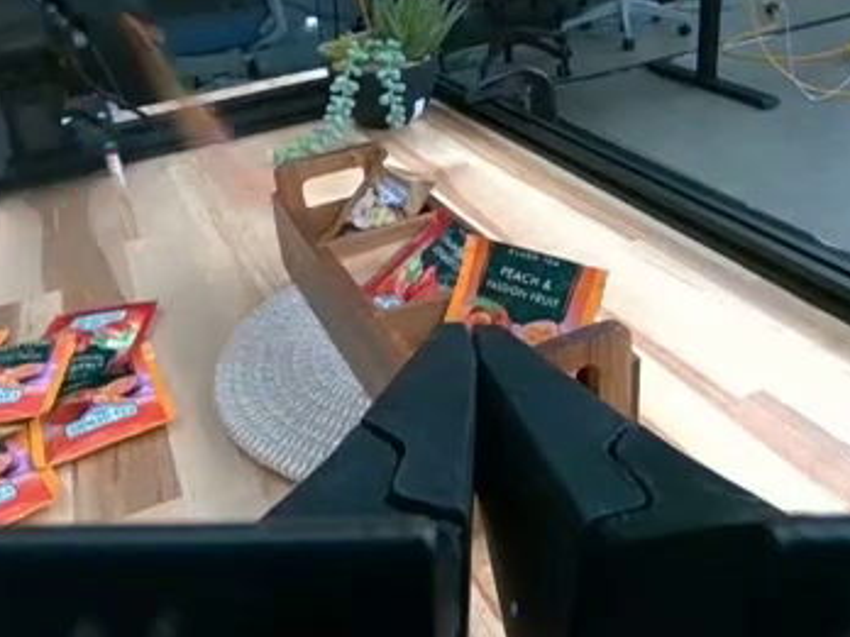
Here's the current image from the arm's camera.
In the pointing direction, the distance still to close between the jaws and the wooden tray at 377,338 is 202 mm.
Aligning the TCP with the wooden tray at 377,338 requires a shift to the left.
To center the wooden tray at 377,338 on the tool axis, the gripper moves 24 mm to the left and 110 mm down.
